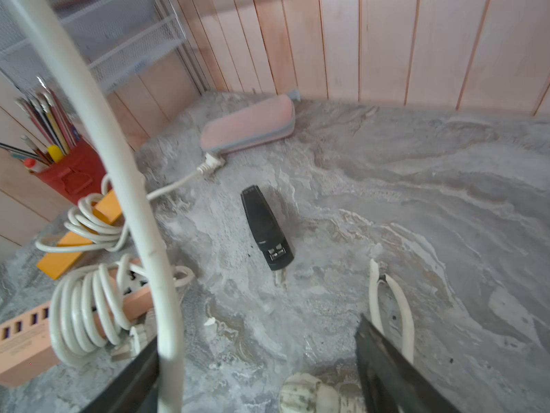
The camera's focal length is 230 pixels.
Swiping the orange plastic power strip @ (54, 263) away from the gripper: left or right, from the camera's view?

left

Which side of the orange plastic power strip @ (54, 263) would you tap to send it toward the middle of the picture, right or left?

left

